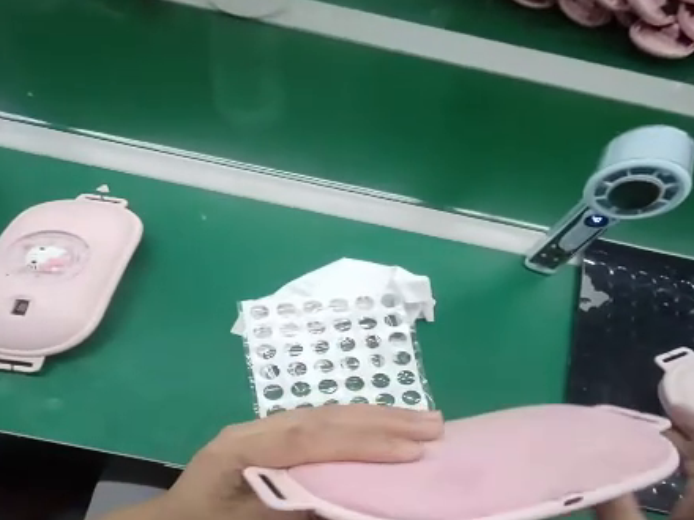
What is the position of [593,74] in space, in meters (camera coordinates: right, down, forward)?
(0.308, -0.295, 0.716)

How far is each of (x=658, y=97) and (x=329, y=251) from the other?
20.96 inches

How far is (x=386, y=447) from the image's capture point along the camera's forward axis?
6.57 inches

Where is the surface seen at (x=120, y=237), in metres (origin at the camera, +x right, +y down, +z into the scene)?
(-0.172, -0.021, 0.380)

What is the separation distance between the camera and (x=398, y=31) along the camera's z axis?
710 millimetres

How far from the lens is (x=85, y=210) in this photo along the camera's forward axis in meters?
0.39

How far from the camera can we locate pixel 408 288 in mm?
379

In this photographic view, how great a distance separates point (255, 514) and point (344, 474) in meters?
0.05

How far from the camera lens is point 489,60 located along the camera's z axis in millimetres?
714

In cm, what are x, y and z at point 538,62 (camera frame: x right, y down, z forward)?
(24.0, -31.5, 72.2)

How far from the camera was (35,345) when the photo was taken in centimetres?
31.5

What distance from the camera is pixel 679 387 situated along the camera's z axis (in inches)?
13.77

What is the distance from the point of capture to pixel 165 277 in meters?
0.39

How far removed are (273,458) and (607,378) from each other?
1.021 feet

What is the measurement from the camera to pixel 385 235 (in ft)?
1.50
